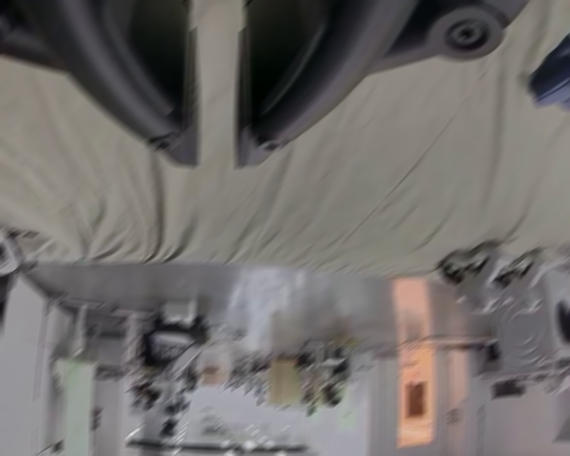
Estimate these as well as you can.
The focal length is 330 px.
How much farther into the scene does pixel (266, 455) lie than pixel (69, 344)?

2.62 meters

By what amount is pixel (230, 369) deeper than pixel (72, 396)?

3.41 meters

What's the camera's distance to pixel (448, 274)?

0.94 meters

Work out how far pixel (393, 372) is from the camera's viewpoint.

6.38 meters

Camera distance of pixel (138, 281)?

2.59 meters

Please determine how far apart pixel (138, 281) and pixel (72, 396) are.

1.76 meters

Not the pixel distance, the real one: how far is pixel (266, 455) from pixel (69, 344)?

5.03 meters

